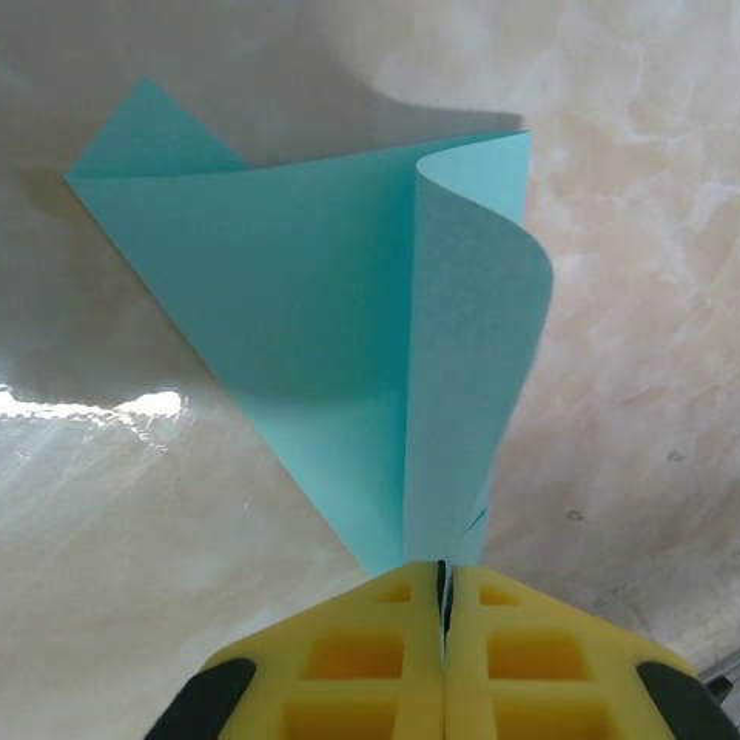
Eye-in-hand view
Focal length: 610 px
Test item: indicate whether the paper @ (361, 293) is located left or right of the gripper. Tell me briefly.
Should be left.
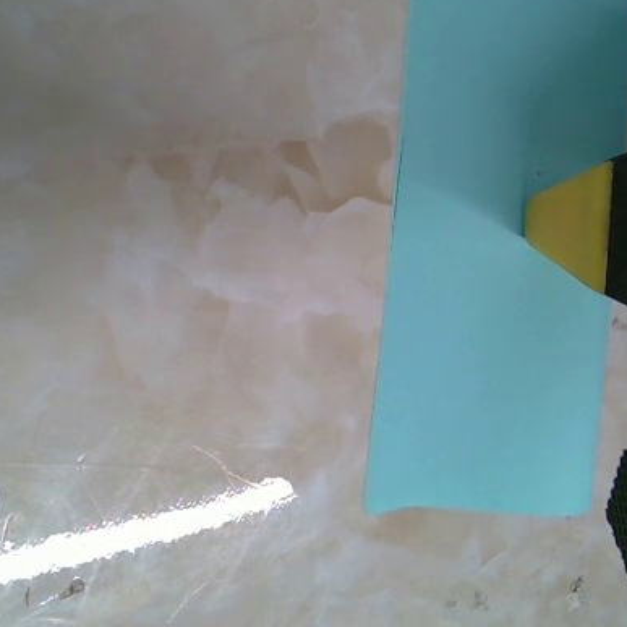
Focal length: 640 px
Test item: indicate whether the paper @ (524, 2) is located left or right of the gripper. Tell me briefly.
Should be right.
